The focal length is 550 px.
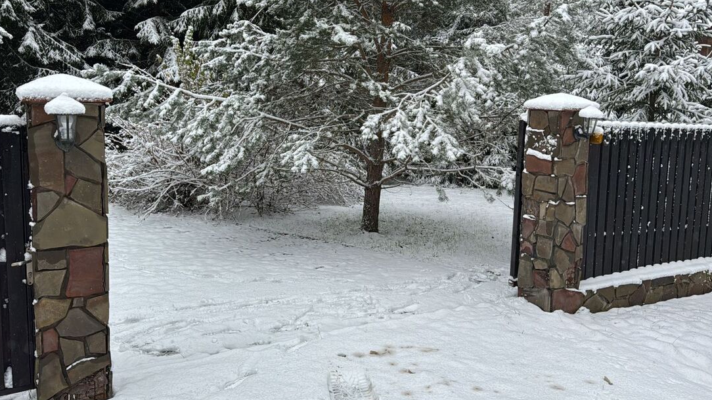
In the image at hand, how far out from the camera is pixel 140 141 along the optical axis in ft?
32.0

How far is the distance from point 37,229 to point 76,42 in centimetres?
1662

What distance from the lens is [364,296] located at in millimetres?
5357

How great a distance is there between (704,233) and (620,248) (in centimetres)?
142

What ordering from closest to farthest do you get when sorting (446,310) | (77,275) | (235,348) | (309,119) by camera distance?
(77,275), (235,348), (446,310), (309,119)

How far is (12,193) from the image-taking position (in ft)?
9.86

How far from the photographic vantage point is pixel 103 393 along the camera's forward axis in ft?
10.5

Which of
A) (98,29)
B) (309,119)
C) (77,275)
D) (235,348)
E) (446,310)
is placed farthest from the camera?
(98,29)

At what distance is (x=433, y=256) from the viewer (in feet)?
24.2

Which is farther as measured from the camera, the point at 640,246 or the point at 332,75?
the point at 332,75

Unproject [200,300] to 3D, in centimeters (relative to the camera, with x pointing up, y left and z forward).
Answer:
(-95, 146, 515)

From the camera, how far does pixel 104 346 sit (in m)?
3.22

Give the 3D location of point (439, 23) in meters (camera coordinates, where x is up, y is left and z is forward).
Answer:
(2.67, -1.26, 8.24)

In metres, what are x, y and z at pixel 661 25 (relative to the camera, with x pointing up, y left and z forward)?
(2.63, -4.59, 8.28)

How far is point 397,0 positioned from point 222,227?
4.60 meters

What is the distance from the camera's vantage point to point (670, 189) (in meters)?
5.66

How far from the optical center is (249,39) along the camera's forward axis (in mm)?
7737

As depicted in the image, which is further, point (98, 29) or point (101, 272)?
point (98, 29)

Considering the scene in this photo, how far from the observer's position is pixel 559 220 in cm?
488

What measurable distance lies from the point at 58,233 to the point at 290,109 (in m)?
5.48

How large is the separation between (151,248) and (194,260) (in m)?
0.96

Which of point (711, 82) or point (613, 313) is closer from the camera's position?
point (613, 313)

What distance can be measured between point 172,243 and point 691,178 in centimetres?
652
